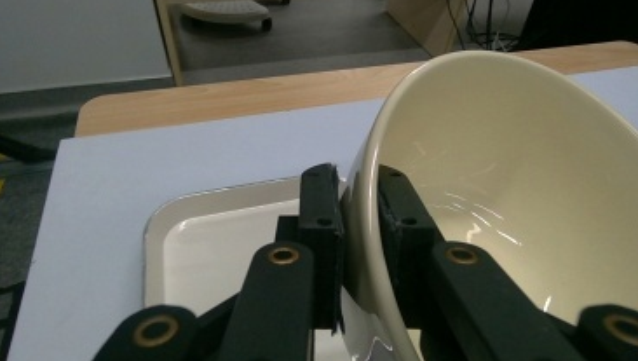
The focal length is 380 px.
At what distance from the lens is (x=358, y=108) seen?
384 mm

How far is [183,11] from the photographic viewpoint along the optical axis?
171.5 centimetres

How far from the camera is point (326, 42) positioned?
1.734 meters

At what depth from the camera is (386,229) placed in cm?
7.9

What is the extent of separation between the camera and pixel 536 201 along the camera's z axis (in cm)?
13.8

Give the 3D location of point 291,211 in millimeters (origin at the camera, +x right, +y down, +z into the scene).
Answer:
(-20, 23, 282)

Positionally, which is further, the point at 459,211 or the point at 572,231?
the point at 459,211

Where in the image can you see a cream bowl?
(516, 183)

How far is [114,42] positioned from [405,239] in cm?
139.1

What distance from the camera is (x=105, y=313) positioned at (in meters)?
0.222

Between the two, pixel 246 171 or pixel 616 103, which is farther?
pixel 616 103

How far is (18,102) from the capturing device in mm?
1249

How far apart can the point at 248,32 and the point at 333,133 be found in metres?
1.581

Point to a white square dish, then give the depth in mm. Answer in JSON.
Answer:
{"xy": [203, 245], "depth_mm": 260}

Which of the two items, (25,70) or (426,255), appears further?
(25,70)

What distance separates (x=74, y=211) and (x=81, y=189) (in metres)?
0.022

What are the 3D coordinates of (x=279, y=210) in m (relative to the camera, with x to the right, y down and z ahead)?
(-0.030, 0.022, 0.285)

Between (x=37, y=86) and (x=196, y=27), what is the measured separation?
75.7 cm

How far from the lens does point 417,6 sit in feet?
5.763
